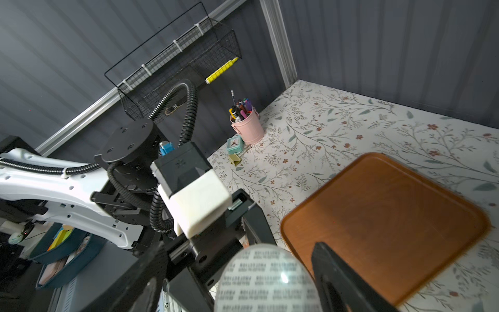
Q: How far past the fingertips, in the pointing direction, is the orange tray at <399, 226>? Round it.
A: 18 centimeters.
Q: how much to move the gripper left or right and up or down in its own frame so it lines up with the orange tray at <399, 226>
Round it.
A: 30 centimeters to the right; 18 centimeters down.
